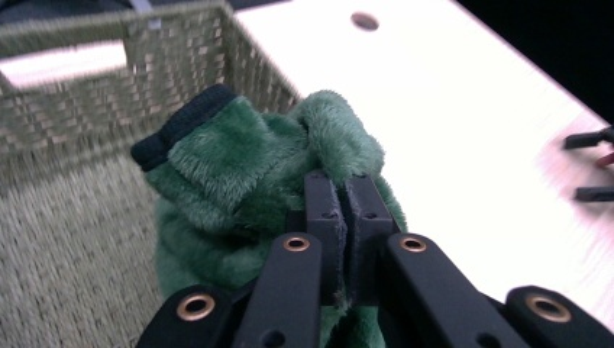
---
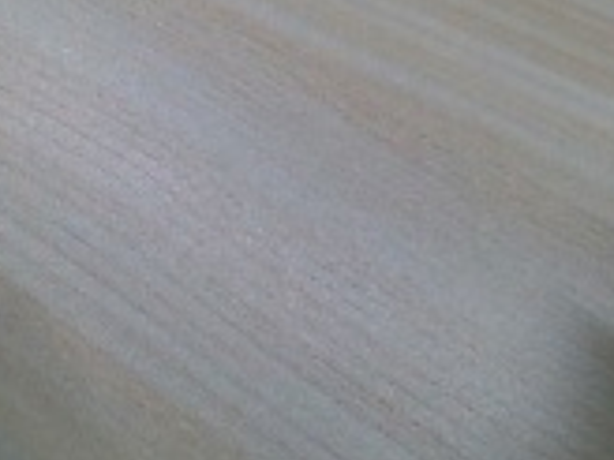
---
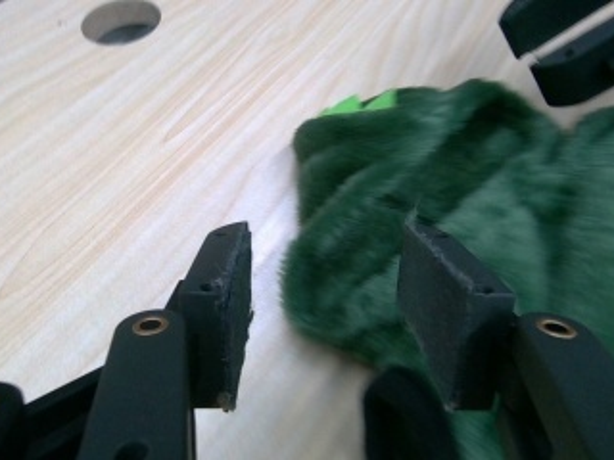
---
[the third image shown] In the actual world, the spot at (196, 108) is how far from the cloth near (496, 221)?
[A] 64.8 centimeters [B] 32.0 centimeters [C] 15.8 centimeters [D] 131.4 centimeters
[C]
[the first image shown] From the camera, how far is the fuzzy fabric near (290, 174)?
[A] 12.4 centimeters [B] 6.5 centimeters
[A]
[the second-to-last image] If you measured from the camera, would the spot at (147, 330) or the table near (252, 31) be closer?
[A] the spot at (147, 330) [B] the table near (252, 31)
[A]
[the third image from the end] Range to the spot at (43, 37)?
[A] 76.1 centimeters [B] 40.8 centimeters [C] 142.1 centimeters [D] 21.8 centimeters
[D]
